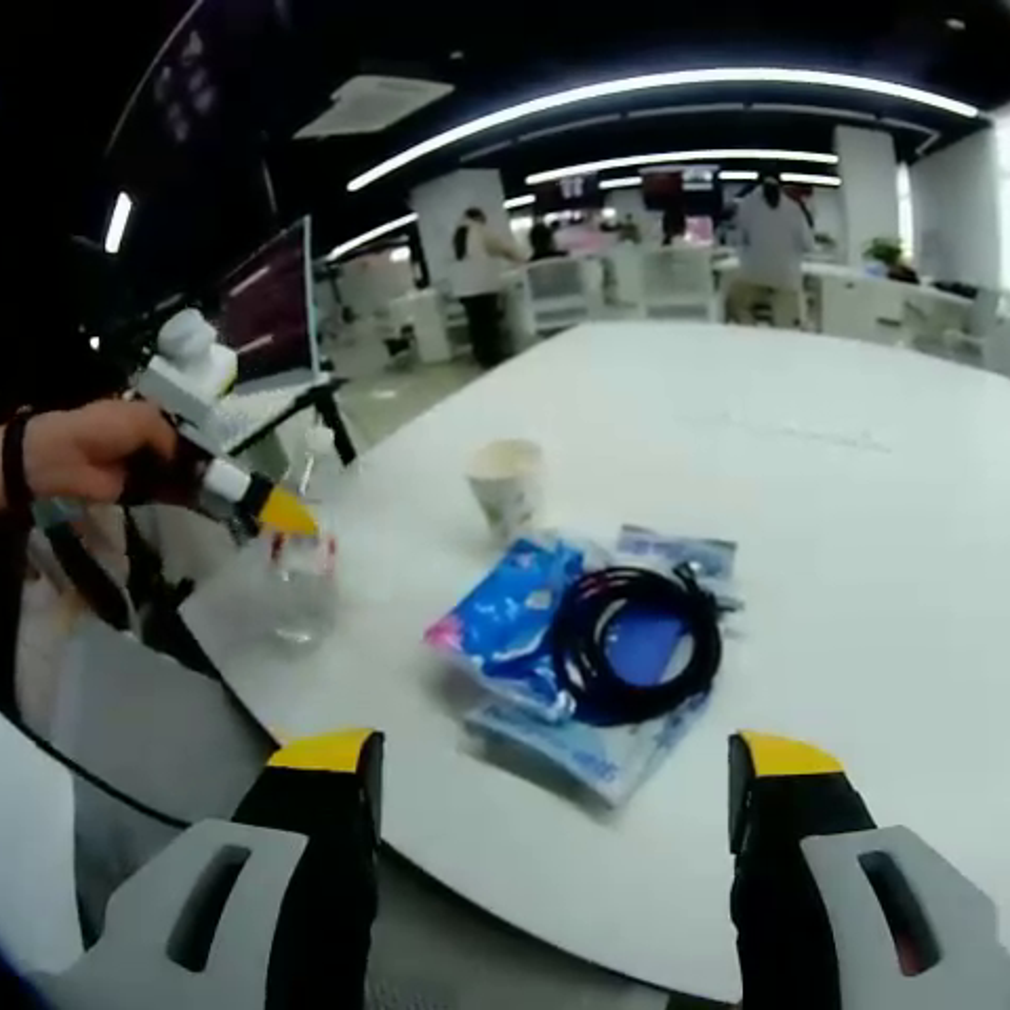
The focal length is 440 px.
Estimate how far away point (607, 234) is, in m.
2.922
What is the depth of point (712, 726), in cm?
23.4
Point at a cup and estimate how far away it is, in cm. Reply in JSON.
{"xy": [506, 487], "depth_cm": 35.7}
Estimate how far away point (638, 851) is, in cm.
18.3
